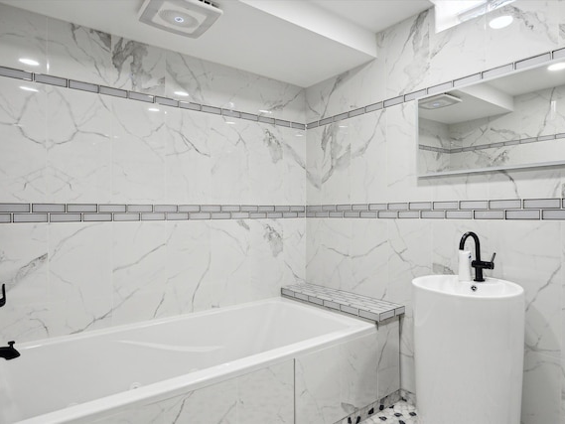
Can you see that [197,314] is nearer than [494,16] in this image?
No

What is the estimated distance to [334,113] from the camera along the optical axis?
2840 mm

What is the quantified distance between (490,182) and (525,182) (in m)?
0.17

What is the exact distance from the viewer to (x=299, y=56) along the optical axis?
2.48 m

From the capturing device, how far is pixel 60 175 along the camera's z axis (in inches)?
78.9

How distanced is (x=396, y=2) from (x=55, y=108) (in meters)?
1.98

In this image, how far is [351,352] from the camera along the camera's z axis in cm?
204

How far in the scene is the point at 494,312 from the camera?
1.52 meters

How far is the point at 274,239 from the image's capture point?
2.88m

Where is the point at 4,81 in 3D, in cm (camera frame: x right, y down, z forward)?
(-138, -65, 186)

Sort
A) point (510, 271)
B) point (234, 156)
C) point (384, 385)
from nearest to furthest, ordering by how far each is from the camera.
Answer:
point (510, 271)
point (384, 385)
point (234, 156)

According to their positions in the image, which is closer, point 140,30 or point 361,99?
point 140,30

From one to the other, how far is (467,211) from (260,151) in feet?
4.82

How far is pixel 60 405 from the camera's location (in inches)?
72.7

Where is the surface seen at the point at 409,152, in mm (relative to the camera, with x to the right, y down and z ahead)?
(786, -369, 2311)

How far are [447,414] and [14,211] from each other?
2.27 metres

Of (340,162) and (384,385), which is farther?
(340,162)

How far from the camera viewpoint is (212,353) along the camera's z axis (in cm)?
239

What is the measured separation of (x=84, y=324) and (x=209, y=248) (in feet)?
2.75

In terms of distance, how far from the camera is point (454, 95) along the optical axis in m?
2.05

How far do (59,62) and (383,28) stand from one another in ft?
6.39

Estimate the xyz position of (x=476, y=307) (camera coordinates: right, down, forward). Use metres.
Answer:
(0.80, 0.39, 1.54)

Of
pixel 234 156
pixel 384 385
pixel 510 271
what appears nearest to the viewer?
pixel 510 271
